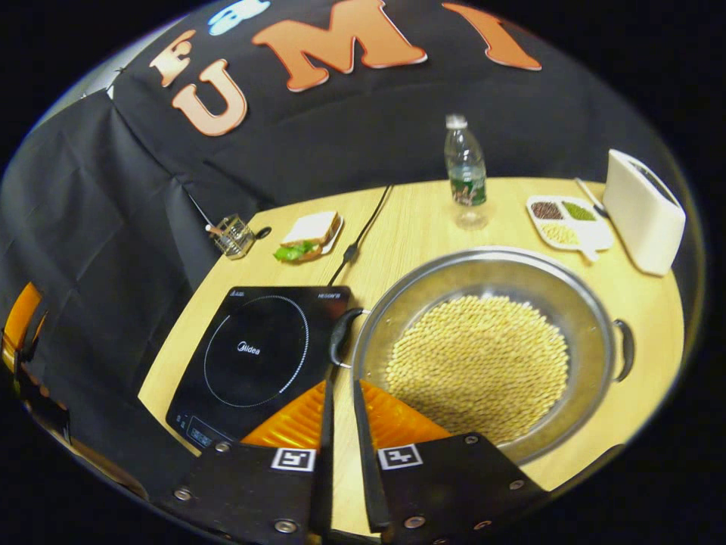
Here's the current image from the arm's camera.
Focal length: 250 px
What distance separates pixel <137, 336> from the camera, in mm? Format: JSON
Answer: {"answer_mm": 555}
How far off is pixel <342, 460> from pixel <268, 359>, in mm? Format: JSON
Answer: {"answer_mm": 171}
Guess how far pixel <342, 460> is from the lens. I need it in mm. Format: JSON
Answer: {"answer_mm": 195}
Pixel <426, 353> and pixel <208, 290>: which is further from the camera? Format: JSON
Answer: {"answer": "pixel <208, 290>"}
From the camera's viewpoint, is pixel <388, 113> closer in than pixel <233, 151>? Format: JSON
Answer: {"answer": true}
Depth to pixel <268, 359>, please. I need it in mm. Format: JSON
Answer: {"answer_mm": 270}
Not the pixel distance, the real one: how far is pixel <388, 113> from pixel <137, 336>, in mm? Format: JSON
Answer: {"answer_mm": 1123}
